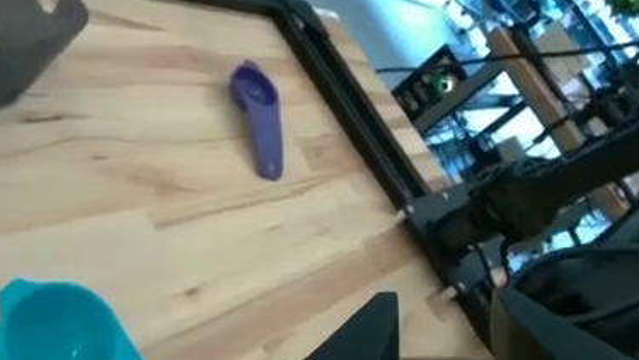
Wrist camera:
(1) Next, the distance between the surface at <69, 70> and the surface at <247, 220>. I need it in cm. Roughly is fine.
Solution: 18
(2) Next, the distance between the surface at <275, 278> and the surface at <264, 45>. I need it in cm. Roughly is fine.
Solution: 36
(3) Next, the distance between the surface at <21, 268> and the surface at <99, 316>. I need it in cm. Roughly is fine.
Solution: 6
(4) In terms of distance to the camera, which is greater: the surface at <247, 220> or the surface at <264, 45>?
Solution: surface at <264, 45>
